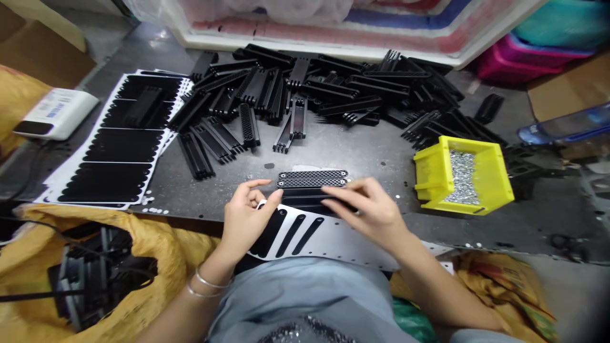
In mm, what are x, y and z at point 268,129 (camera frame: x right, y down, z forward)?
(-73, -133, 356)

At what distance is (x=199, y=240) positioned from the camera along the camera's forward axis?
38.4 cm

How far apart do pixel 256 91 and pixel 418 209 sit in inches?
19.02

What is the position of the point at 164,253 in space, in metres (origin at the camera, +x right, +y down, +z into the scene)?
(-0.225, 0.179, 0.252)

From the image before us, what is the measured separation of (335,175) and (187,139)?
0.327m

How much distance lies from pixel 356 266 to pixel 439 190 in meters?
0.264

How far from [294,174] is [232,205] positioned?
0.125 metres

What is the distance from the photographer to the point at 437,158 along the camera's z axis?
0.289m

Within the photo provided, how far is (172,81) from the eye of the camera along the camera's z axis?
36.8cm

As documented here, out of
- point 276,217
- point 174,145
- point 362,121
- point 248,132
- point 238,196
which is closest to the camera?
point 238,196

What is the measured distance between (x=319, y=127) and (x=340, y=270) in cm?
40.9

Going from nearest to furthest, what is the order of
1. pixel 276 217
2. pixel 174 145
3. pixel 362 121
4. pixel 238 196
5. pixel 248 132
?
pixel 238 196 < pixel 276 217 < pixel 248 132 < pixel 174 145 < pixel 362 121

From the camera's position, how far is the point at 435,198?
0.274m

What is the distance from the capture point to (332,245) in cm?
32.2

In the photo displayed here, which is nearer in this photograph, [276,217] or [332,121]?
[276,217]

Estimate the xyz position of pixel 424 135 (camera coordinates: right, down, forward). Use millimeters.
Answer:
(302, -118, 363)

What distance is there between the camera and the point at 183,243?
35.0 centimetres

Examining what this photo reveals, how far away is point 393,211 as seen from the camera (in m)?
0.180

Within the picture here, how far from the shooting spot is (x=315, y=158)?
339 mm

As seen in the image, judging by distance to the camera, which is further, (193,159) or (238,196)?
(193,159)

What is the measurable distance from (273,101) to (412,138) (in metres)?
0.349

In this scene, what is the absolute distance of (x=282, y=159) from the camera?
13.06 inches
